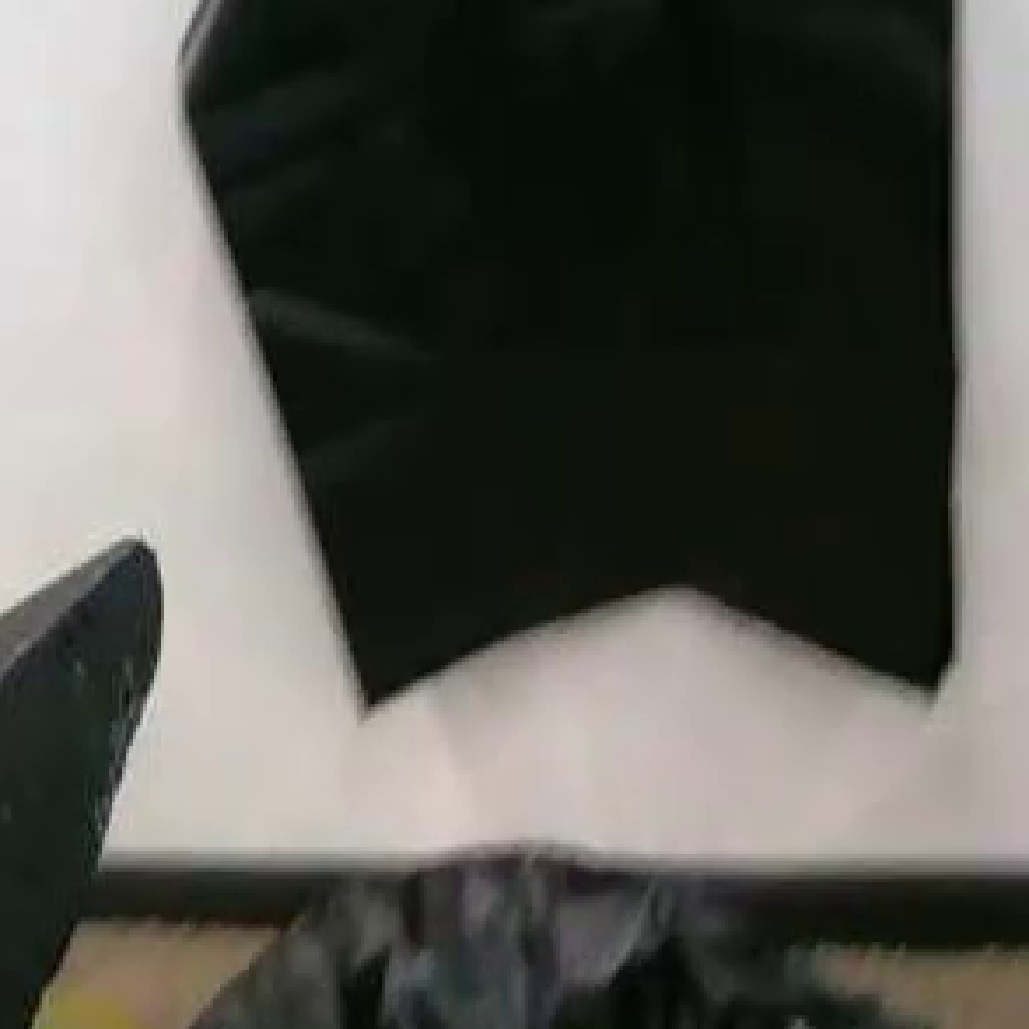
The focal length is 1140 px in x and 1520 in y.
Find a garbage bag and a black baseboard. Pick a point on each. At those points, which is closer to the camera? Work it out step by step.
Garbage bag: at (572, 43), depth ≈ 42.9 cm
Black baseboard: at (866, 908), depth ≈ 67.3 cm
Depths: 42.9 < 67.3
Closer to the camera: garbage bag
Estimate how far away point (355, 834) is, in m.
0.73
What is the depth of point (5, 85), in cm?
52.2
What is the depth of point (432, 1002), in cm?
40.5
